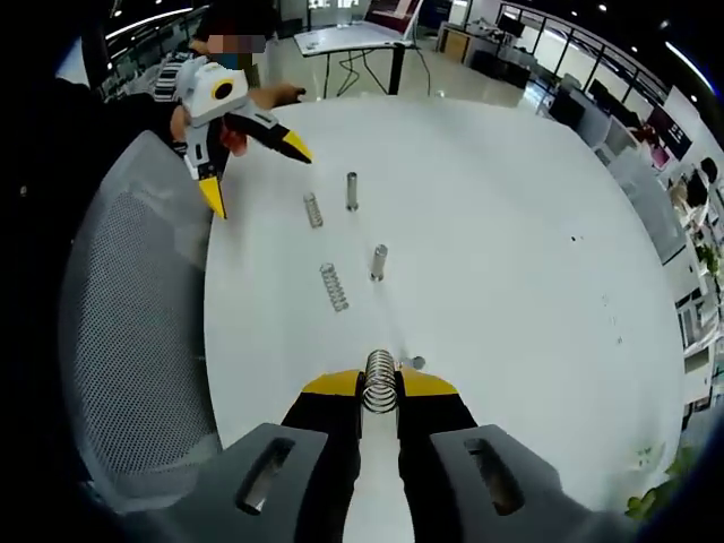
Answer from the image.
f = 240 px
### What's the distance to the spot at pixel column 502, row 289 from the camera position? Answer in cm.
26.7 cm

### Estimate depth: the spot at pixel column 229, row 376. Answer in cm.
20.4 cm

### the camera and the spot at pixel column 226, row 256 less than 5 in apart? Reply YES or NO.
NO

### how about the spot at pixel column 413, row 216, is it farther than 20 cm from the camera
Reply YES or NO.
YES

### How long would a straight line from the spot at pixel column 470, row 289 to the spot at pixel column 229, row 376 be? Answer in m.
0.289 m

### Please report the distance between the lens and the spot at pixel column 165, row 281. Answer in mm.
217 mm

